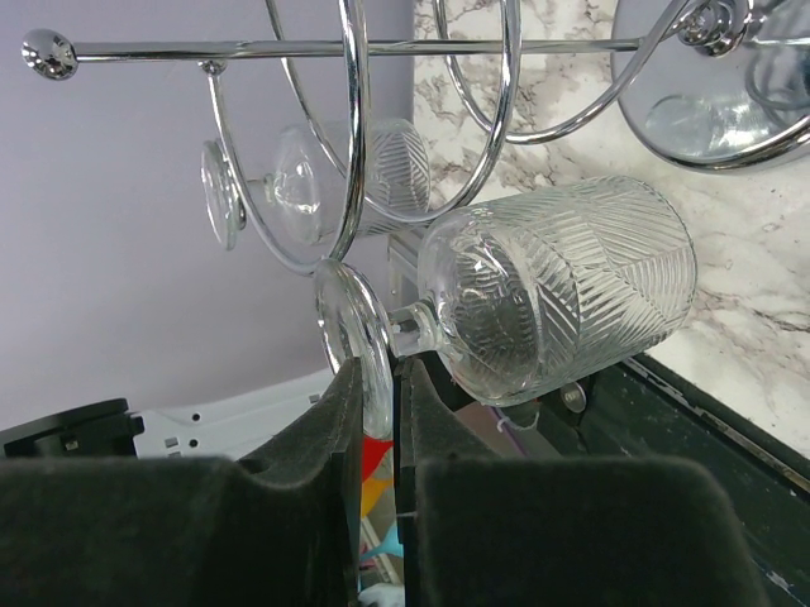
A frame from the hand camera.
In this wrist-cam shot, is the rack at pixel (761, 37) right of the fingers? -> Yes.
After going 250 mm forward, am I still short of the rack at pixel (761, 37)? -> No.
